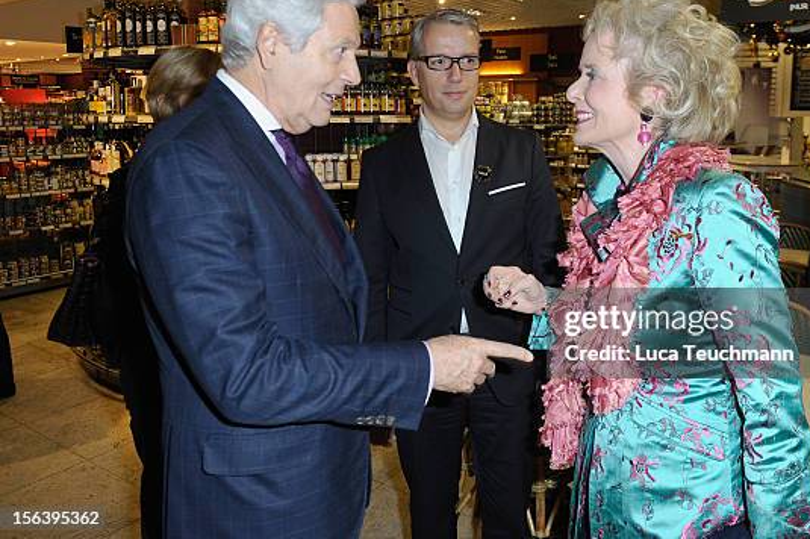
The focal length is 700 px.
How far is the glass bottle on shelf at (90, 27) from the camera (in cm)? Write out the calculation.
Edges: (92, 8), (89, 52)
Real size ≈ 35.0 cm
Size in the image = √((92 − 89)² + (52 − 8)²) = 44 px
Distance = focal length × real size / size in the image = 700 × 35.0 / 44 = 556.8 cm
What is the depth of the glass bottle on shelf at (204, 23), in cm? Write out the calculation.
Edges: (204, 3), (204, 43)
Real size ≈ 27.2 cm
Size in the image = 43 − 3 = 40 px
Distance = focal length × real size / size in the image = 700 × 27.2 / 40 = 476.0 cm
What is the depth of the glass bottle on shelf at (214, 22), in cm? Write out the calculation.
Edges: (214, 0), (214, 42)
Real size ≈ 28.4 cm
Size in the image = 42 − 0 = 42 px
Distance = focal length × real size / size in the image = 700 × 28.4 / 42 = 473.3 cm
